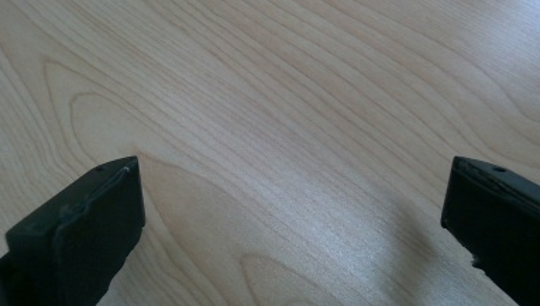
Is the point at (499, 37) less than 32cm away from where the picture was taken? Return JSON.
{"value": true}

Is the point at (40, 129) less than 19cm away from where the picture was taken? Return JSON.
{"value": true}

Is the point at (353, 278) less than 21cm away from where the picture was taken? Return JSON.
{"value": true}

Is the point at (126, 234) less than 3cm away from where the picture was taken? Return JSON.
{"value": false}

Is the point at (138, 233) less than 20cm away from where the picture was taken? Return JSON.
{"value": true}

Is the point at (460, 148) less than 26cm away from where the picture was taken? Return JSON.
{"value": true}

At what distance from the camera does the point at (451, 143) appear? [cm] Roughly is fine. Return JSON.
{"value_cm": 12}

